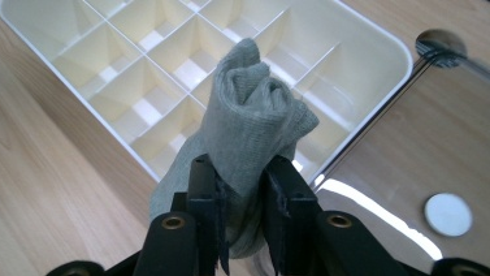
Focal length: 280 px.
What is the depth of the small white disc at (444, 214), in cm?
22.6
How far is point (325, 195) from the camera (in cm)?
25.0
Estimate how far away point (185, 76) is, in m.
0.29
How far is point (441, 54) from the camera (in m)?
0.29
